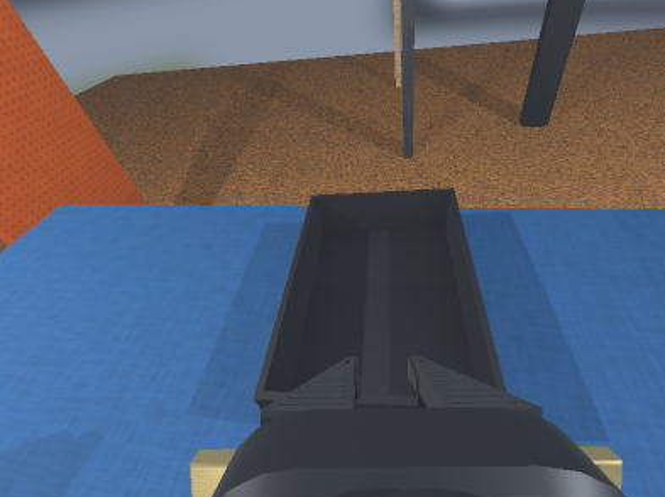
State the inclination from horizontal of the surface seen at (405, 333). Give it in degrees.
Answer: Roughly 0°
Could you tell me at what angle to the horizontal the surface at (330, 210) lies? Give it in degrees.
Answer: Roughly 90°
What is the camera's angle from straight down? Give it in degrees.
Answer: Roughly 46°
